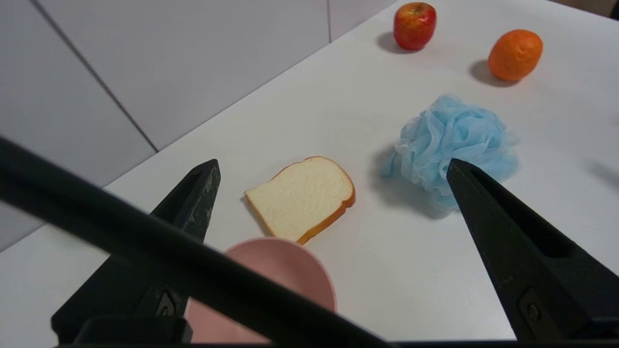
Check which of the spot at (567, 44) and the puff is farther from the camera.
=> The spot at (567, 44)
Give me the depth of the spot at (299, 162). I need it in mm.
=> 460 mm
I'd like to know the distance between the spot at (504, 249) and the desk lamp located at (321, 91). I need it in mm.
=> No desk lamp visible
